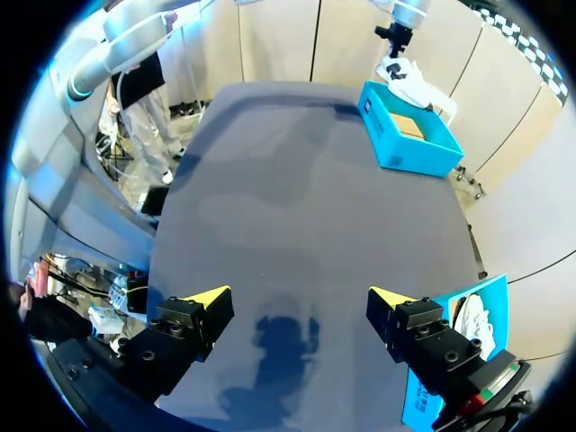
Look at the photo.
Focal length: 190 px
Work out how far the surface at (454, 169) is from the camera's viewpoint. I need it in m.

Roughly 1.758 meters

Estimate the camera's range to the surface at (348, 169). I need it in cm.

Roughly 52.7 centimeters

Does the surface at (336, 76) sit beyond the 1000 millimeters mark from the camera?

Yes

